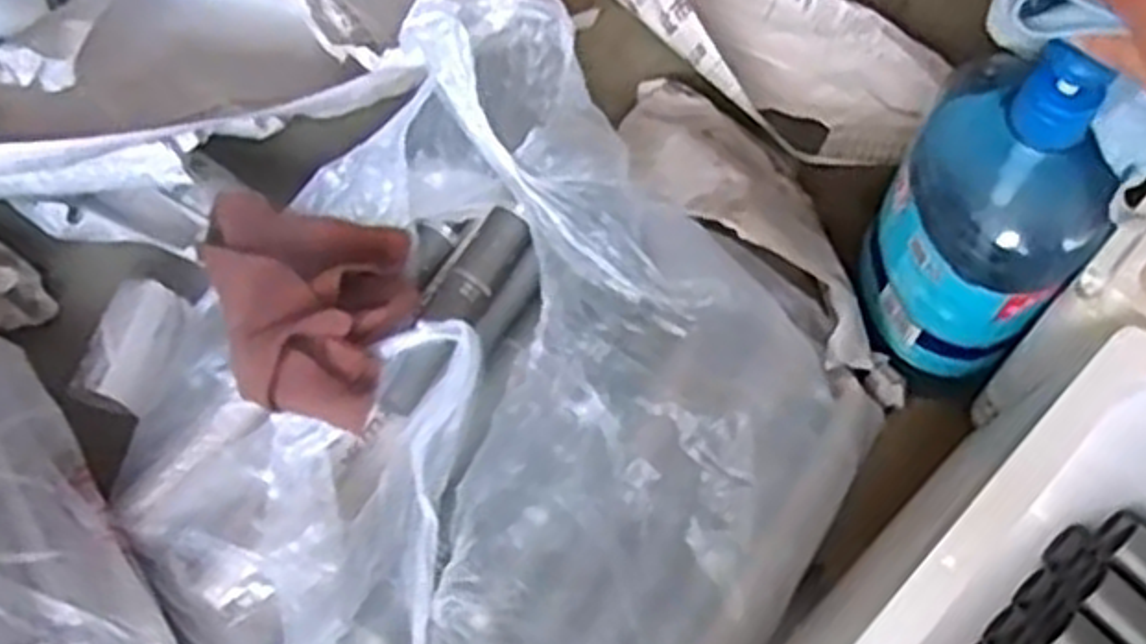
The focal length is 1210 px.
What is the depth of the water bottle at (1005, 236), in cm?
59.9
